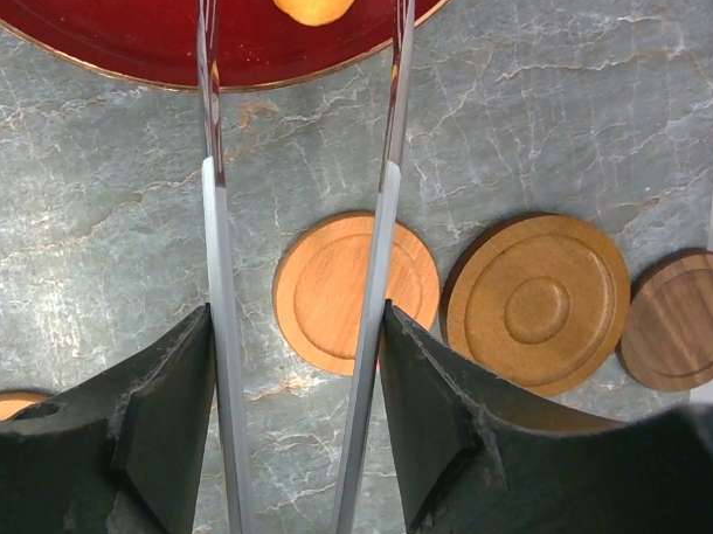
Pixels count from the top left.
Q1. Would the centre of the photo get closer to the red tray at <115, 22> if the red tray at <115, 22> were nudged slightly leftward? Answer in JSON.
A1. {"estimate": "no"}

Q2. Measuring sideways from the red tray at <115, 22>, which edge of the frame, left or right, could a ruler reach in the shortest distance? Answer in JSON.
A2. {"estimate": "left"}

